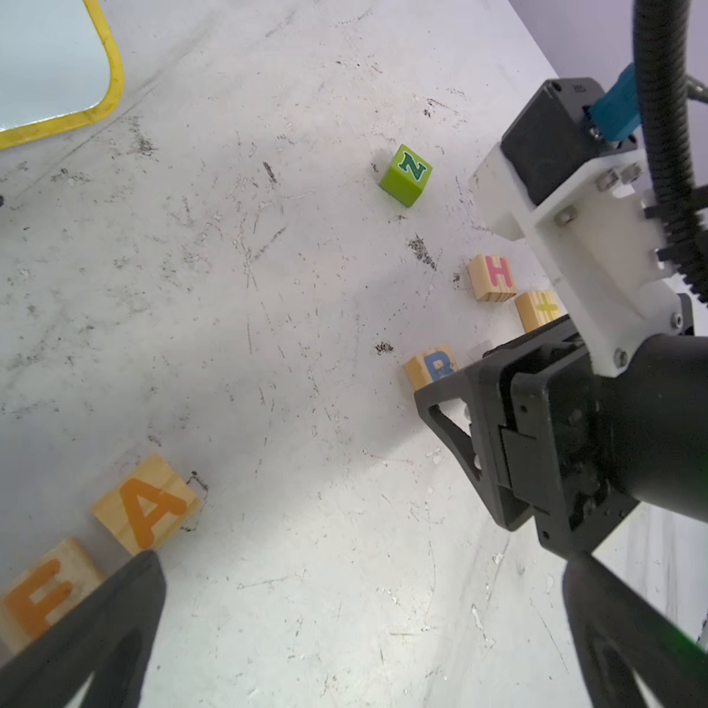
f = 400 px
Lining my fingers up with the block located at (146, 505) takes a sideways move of 3.6in to the left.
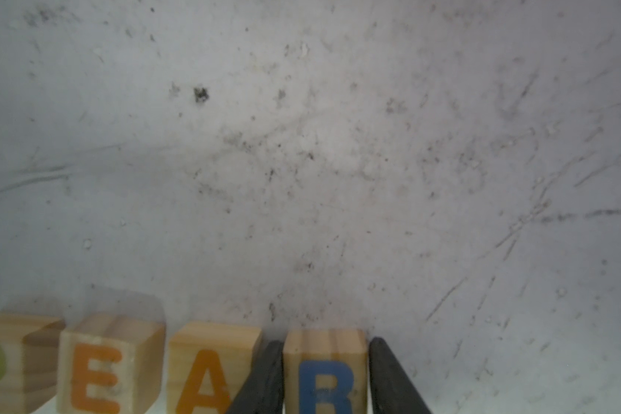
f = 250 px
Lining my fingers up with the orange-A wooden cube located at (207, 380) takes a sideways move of 1.7in to the left.
